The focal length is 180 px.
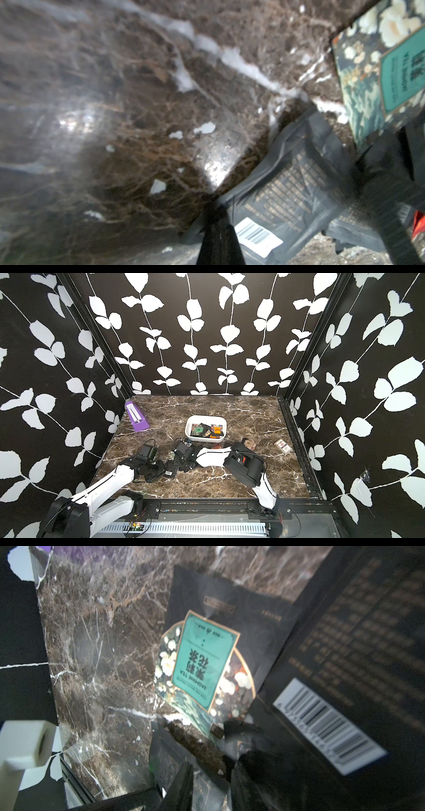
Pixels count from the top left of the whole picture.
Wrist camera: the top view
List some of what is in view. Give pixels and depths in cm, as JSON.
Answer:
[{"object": "crumpled black sachet", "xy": [277, 196], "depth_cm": 9.4}]

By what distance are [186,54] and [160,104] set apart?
19mm

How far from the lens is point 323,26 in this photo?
0.07 m

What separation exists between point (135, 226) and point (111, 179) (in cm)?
2.5

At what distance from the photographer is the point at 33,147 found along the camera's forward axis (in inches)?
2.37

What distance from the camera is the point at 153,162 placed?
2.87 inches

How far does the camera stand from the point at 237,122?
0.250 ft

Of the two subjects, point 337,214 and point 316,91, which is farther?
point 337,214

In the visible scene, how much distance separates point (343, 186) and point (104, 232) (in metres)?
0.12

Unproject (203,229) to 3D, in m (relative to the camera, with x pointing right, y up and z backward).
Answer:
(-0.004, -0.045, -0.092)

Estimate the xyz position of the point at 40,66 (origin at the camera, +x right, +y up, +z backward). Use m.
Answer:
(-0.047, 0.017, -0.053)

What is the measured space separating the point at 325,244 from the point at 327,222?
0.04 metres

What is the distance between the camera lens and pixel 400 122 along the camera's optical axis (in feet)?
0.34

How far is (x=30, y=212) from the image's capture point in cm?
6.7

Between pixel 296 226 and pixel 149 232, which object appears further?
pixel 296 226

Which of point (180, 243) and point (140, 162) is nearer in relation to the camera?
point (140, 162)

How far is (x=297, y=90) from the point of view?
0.08m

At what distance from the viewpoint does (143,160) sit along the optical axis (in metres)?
0.07
